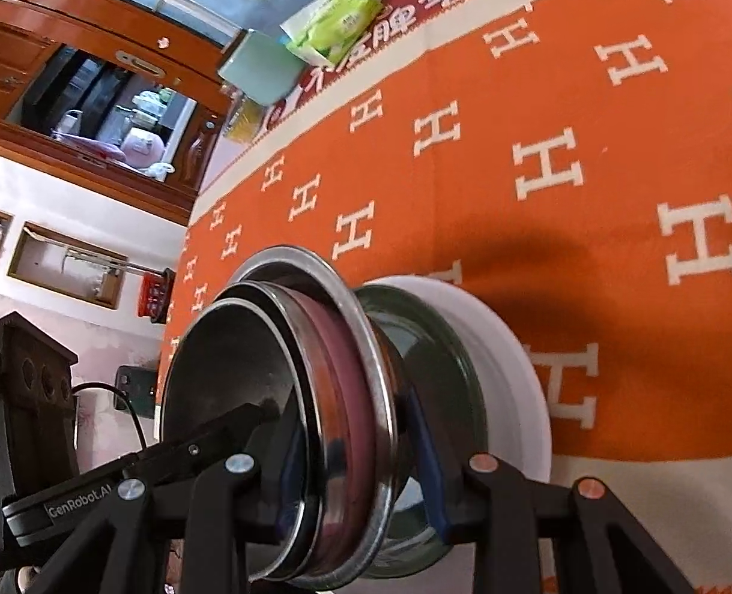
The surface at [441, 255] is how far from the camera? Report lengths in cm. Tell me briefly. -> Roughly 24cm.
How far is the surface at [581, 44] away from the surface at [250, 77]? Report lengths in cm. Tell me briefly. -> Approximately 50cm.
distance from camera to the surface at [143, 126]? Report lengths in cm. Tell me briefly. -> Looks like 140cm.
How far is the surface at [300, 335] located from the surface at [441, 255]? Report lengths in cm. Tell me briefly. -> Estimated: 16cm.
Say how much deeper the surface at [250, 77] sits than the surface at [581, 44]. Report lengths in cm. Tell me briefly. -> About 31cm further away.
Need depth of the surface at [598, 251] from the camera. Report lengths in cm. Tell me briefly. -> Somewhere near 17cm.
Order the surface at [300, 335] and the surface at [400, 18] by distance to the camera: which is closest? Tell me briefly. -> That's the surface at [300, 335].
